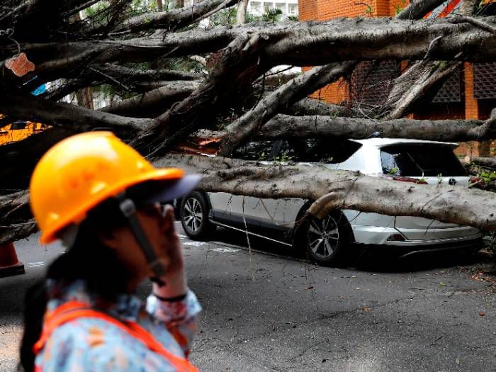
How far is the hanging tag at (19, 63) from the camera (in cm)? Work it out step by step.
Opposite edges: (4, 66), (26, 54)
True size ≈ 26.1 cm
Size in the image = √((26 - 4)² + (66 - 54)²) = 25 px
Focal length ≈ 610 px
Depth = focal length · true size / size in the image = 610 · 26.1 / 25 = 636.8 cm
